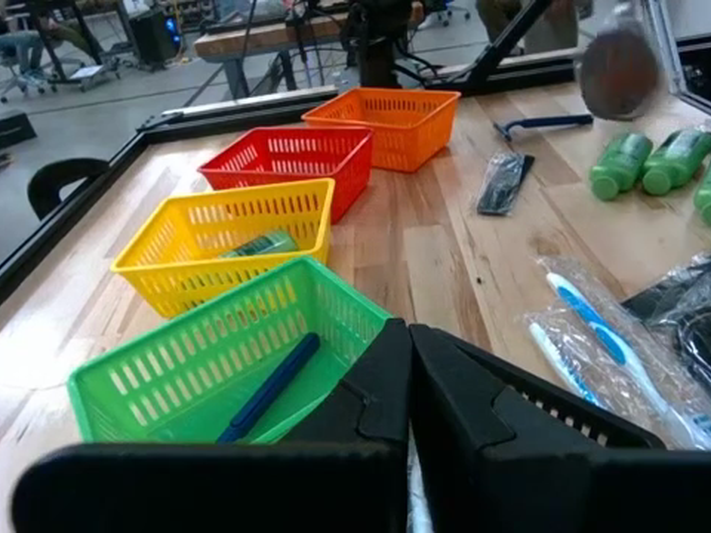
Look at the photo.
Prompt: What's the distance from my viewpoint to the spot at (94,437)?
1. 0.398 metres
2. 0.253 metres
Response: 2.

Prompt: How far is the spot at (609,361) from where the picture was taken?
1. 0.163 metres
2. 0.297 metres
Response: 2.

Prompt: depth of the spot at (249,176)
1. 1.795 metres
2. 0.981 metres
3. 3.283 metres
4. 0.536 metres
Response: 4.

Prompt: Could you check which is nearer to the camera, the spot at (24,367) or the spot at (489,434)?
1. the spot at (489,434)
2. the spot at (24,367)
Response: 1.

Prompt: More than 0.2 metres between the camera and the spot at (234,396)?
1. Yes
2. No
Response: 1.

